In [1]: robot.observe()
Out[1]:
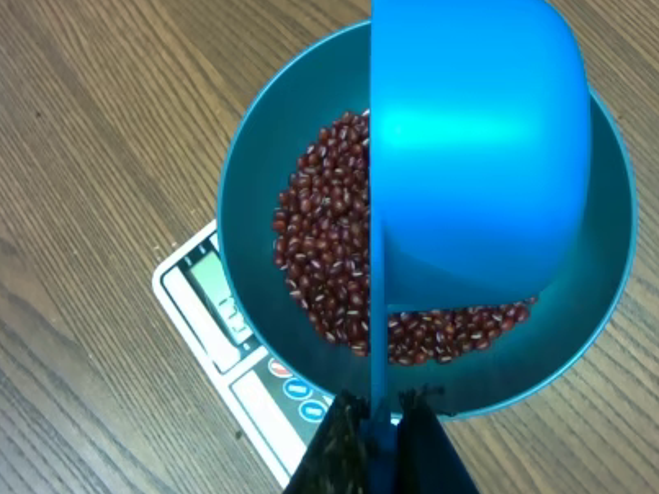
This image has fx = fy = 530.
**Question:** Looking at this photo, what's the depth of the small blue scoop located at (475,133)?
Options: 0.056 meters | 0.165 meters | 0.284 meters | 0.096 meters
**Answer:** 0.096 meters

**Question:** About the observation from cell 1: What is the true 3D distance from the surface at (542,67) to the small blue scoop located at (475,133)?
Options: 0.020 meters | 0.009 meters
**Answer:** 0.020 meters

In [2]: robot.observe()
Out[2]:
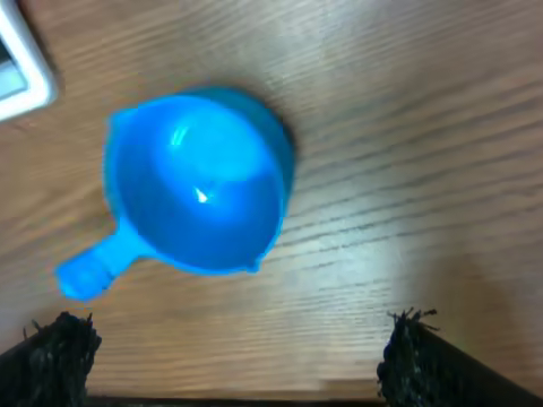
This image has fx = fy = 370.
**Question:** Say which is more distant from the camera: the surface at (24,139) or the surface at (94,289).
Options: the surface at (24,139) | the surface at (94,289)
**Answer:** the surface at (24,139)

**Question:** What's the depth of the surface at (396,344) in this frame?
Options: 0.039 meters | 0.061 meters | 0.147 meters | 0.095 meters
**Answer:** 0.095 meters

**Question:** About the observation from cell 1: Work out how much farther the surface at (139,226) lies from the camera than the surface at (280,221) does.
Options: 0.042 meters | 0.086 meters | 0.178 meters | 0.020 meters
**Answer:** 0.086 meters

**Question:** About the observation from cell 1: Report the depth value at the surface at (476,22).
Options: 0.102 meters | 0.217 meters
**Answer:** 0.102 meters

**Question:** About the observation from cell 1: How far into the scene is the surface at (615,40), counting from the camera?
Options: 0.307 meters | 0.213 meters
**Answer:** 0.307 meters

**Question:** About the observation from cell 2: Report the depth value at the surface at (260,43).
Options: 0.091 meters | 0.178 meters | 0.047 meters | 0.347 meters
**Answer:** 0.178 meters

